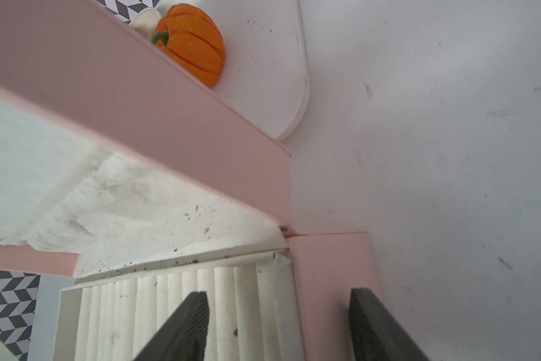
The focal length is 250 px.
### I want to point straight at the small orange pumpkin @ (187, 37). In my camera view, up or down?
up

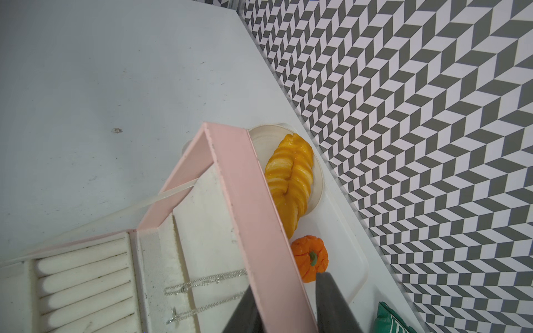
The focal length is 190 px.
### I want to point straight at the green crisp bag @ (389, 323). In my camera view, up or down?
down

